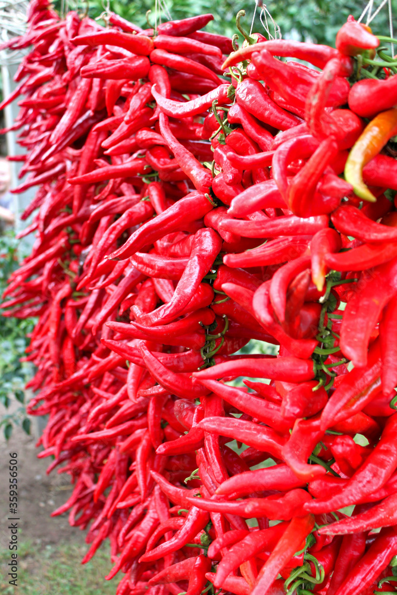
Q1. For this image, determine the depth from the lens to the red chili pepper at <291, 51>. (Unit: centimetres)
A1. About 77.6 cm

